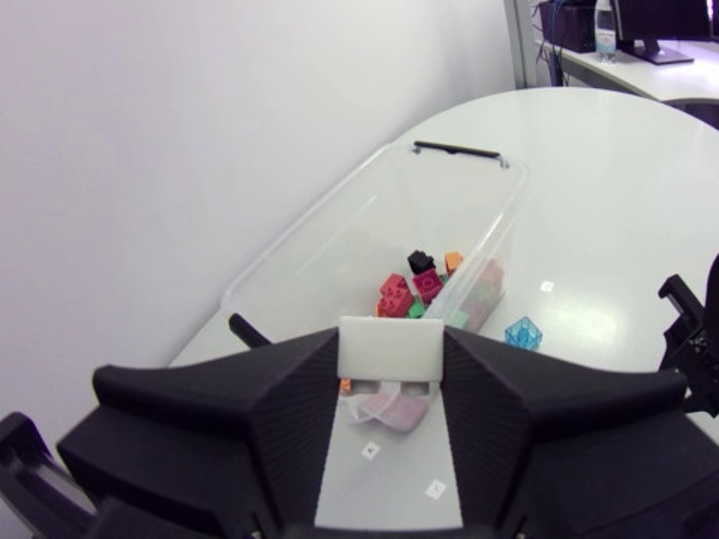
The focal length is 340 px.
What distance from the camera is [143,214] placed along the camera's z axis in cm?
43.8

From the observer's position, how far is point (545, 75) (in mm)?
1263

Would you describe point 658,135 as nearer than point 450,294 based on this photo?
No

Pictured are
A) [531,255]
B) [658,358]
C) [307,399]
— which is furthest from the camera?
[531,255]

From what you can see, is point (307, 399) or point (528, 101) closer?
point (307, 399)

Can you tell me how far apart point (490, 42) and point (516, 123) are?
616 mm

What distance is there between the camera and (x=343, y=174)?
720 mm

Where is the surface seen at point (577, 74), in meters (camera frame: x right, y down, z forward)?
(0.855, -0.768, 0.976)

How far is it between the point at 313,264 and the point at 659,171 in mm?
634

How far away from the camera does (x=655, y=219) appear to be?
377mm

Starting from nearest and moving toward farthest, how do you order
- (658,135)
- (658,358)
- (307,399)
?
(307,399) < (658,358) < (658,135)

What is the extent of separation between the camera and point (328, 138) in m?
0.66

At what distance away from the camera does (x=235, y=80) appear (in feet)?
1.55

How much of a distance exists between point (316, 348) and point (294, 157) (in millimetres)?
592

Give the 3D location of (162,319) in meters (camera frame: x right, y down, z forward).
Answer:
(-0.337, 0.090, 0.508)

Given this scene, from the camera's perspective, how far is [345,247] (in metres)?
0.39

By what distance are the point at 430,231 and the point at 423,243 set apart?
0.099 feet

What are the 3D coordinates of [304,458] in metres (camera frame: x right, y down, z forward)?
(-0.013, 0.043, 0.069)

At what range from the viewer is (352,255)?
39.7 centimetres

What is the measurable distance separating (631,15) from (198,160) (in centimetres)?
137.7

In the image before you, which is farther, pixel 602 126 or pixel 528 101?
pixel 528 101

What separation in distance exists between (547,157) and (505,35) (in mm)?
937

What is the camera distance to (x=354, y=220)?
1.262 ft
